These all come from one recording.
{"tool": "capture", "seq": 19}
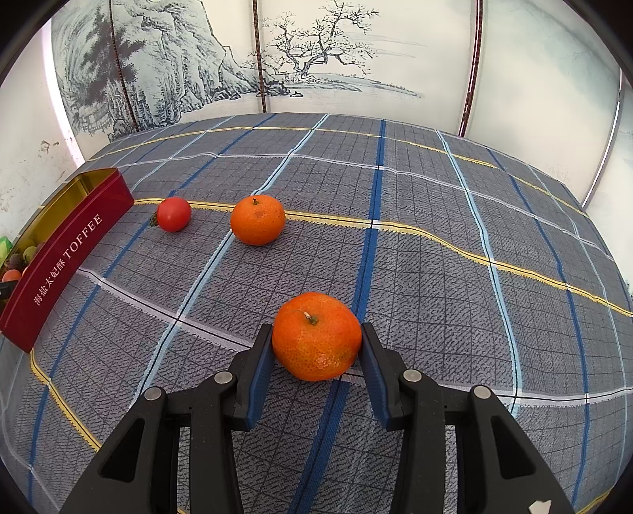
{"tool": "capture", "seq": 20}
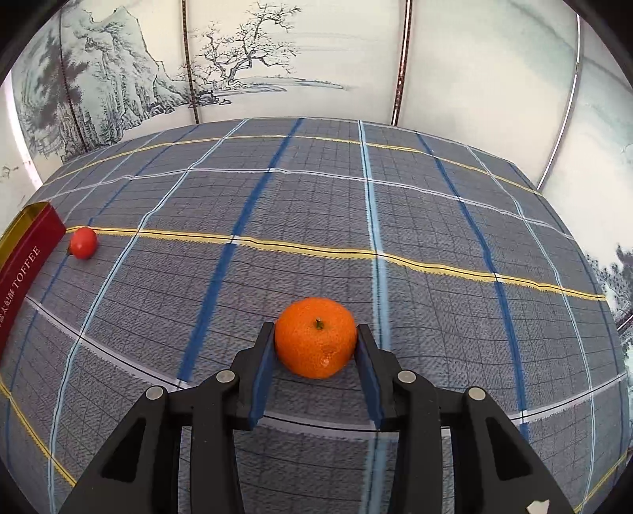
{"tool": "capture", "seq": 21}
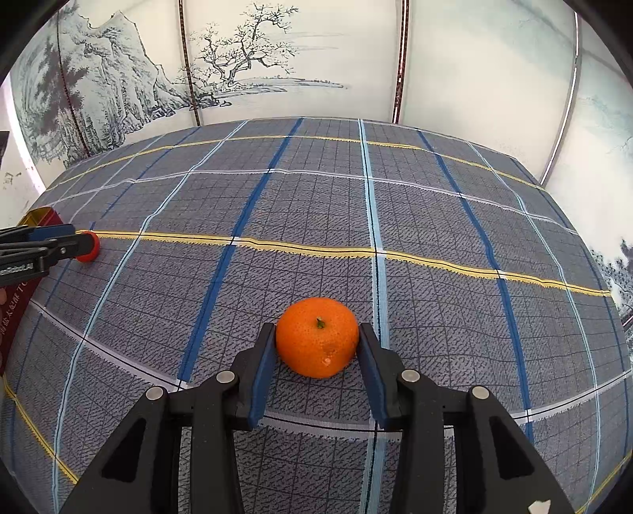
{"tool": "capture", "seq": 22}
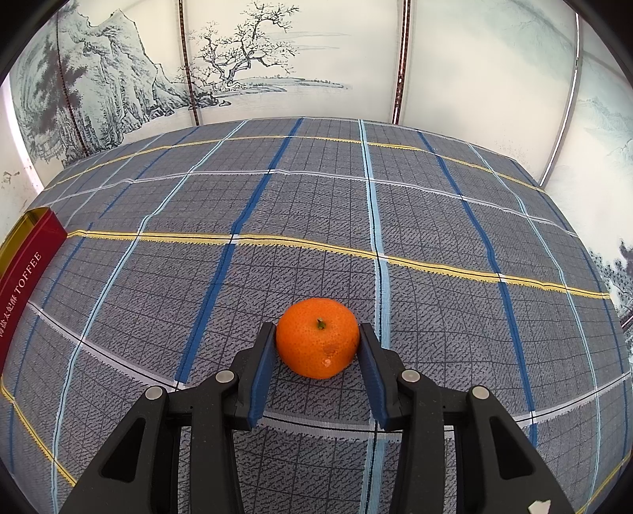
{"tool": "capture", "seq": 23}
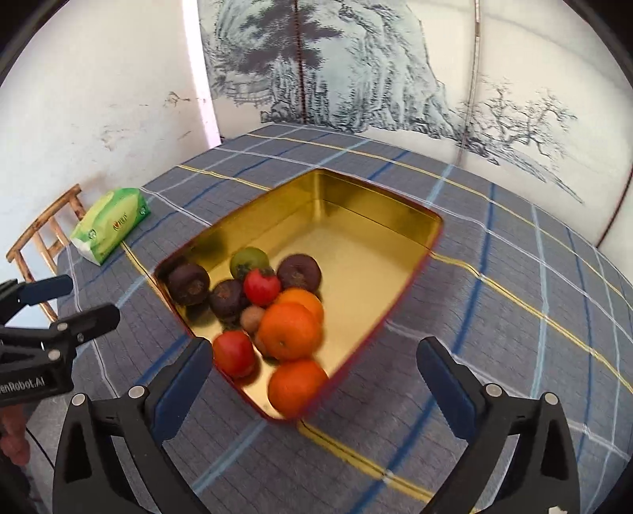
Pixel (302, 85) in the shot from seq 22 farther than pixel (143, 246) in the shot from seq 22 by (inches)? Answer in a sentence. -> With pixel (143, 246) in the shot from seq 22 set to zero depth, pixel (302, 85) in the shot from seq 22 sits at 9.6 inches.
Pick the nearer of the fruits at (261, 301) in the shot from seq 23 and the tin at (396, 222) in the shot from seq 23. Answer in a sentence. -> Depth-wise, of the fruits at (261, 301) in the shot from seq 23 and the tin at (396, 222) in the shot from seq 23, the nearer is the fruits.
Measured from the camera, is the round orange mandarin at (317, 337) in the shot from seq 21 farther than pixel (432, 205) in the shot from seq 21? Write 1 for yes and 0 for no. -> 0
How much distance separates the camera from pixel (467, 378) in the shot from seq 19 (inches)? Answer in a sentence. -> In camera coordinates, pixel (467, 378) in the shot from seq 19 has a depth of 4.1 inches.
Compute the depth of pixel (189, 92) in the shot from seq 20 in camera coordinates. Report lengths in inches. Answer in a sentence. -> The camera is separated from pixel (189, 92) in the shot from seq 20 by 17.0 inches.
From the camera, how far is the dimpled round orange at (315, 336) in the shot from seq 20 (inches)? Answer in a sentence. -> Looking through the camera, the dimpled round orange at (315, 336) in the shot from seq 20 is about 3.8 inches away.
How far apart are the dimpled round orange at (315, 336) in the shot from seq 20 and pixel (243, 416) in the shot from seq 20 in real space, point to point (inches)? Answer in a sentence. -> Going straight from the dimpled round orange at (315, 336) in the shot from seq 20 to pixel (243, 416) in the shot from seq 20 covers 1.8 inches.
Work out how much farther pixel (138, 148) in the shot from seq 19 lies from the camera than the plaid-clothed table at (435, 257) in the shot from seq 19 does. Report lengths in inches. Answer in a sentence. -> Relative to the plaid-clothed table at (435, 257) in the shot from seq 19, pixel (138, 148) in the shot from seq 19 is further back by 8.8 inches.
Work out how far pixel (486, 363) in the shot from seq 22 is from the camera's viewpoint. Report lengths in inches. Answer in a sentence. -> Pixel (486, 363) in the shot from seq 22 has a depth from the camera of 4.4 inches.
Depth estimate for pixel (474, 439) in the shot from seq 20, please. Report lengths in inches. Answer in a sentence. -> The estimated depth of pixel (474, 439) in the shot from seq 20 from the camera is 1.7 inches.
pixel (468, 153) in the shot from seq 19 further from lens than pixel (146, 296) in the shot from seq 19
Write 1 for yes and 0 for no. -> 1
